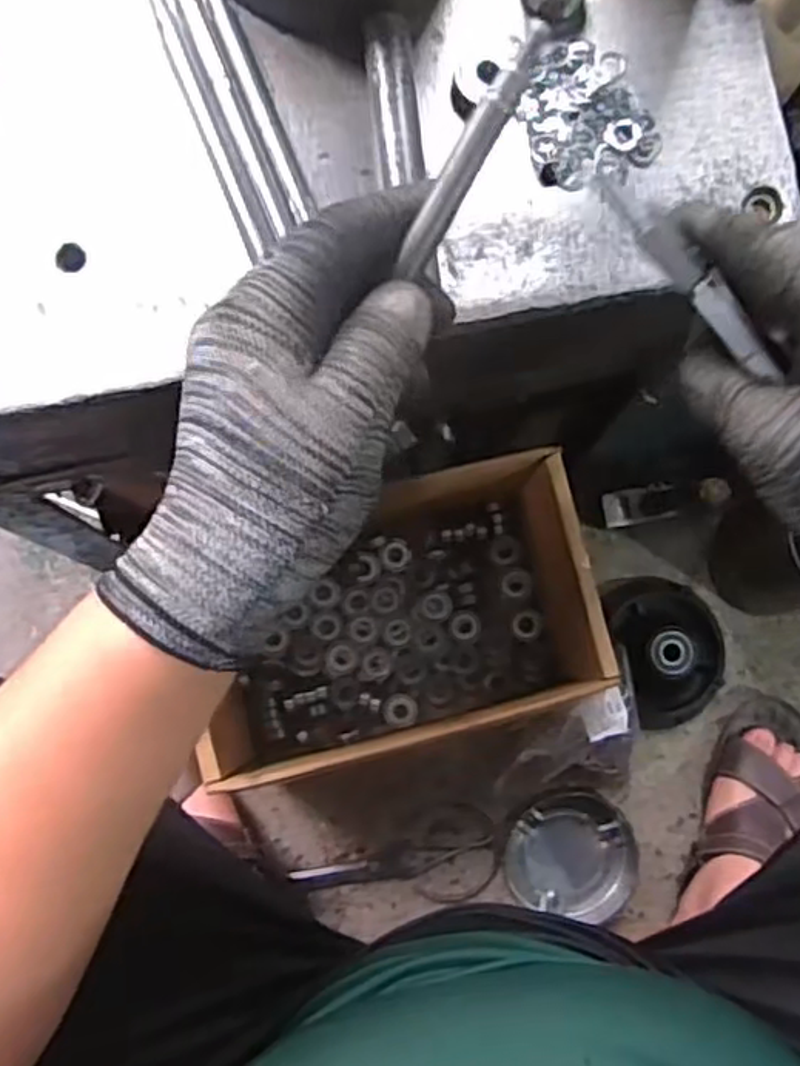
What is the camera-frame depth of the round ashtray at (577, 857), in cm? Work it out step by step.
Edges: (580, 789), (580, 923)
Real size across the line of sight ≈ 12.8 cm
Size in pixels = 923 - 789 = 134 px
Focal length ≈ 880 px
Depth = focal length · real size / size in pixels = 880 · 12.8 / 134 = 84.1 cm
